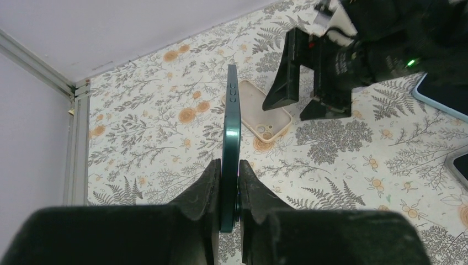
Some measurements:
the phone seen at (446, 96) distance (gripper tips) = 45 cm
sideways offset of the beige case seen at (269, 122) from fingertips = right by 7 cm
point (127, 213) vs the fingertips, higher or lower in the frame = lower
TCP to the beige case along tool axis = 23 cm
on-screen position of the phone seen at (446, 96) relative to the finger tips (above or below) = above
